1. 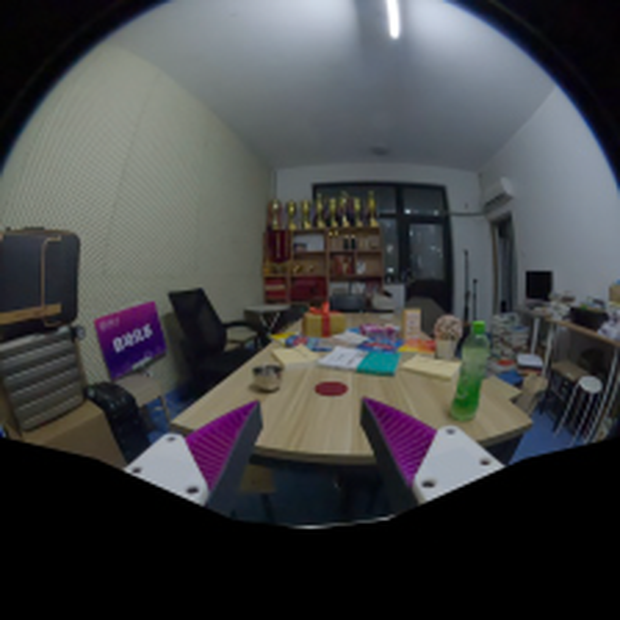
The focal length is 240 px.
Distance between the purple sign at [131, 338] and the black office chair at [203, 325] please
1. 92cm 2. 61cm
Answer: 2
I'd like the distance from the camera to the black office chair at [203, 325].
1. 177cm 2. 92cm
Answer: 1
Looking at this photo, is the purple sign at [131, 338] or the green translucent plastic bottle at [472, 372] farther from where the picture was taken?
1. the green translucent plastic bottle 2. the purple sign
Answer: 2
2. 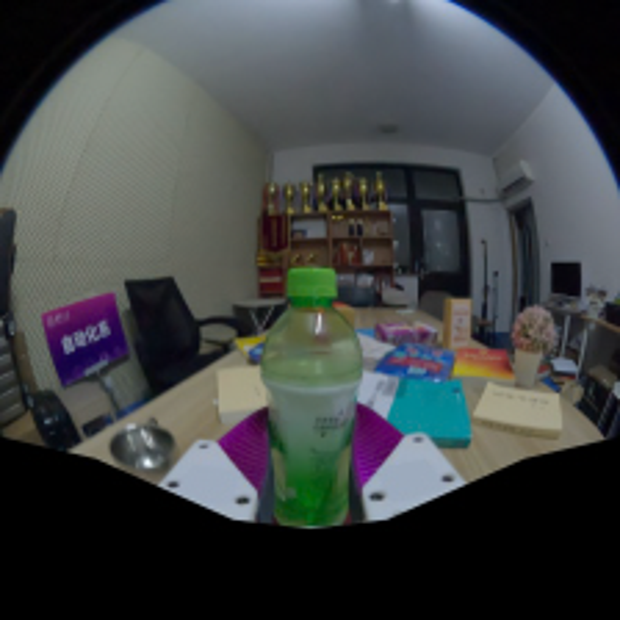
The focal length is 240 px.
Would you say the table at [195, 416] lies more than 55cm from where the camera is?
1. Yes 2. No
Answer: 2
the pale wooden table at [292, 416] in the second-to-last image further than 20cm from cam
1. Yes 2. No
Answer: 1
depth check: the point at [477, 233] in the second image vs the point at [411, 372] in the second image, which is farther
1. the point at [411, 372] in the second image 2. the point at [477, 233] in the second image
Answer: 2
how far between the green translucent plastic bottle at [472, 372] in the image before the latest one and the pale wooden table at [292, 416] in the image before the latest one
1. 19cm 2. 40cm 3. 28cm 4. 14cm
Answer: 2
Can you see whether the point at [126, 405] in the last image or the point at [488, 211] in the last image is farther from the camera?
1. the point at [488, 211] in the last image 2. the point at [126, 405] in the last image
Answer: 1
